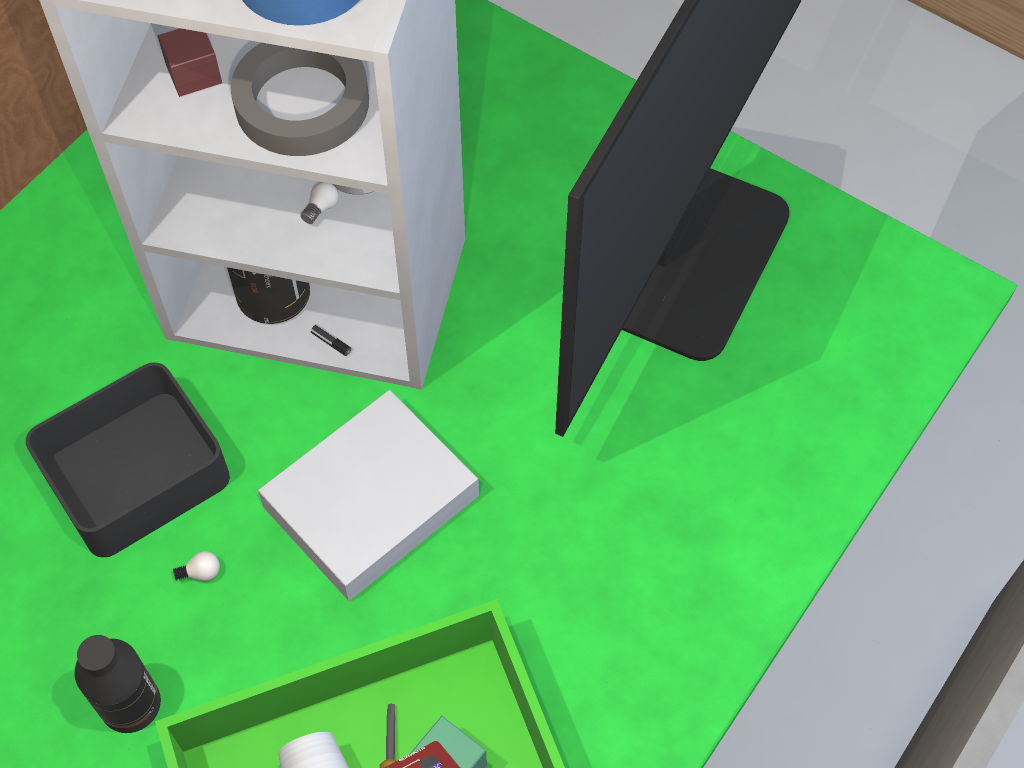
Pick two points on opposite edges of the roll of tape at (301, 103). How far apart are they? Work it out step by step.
Real span ≈ 10.9 cm
Endpoints: (231, 91), (365, 114)
Span in pixels = √((365 - 231)² + (114 - 91)²) = 136 px
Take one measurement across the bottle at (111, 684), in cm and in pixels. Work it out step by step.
Real span ≈ 5.1 cm
Endpoints: (89, 700), (143, 664)
Span in pixels = √((143 - 89)² + (700 - 664)²) = 65 px
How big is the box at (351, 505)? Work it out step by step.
Real span ≈ 16.1 cm
Endpoints: (301, 547), (436, 437)
Span in pixels = √((436 - 301)² + (547 - 437)²) = 174 px
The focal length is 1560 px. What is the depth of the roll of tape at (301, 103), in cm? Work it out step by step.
Distance = focal length · real span / span in pixels = 1560 · 10.9 / 136 = 125.0 cm
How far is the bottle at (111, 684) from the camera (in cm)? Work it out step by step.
Distance = focal length · real span / span in pixels = 1560 · 5.1 / 65 = 122.4 cm
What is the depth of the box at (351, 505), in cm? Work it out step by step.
Distance = focal length · real span / span in pixels = 1560 · 16.1 / 174 = 144.3 cm
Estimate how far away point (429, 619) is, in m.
1.402
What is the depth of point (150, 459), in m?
1.477
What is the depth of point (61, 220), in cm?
161.6
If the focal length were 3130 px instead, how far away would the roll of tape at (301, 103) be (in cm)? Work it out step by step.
Distance = focal length · real span / span in pixels = 3130 · 10.9 / 136 = 250.9 cm
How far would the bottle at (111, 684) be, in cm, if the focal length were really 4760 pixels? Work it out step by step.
Distance = focal length · real span / span in pixels = 4760 · 5.1 / 65 = 373.5 cm
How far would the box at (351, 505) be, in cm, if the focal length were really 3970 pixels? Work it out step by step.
Distance = focal length · real span / span in pixels = 3970 · 16.1 / 174 = 367.3 cm
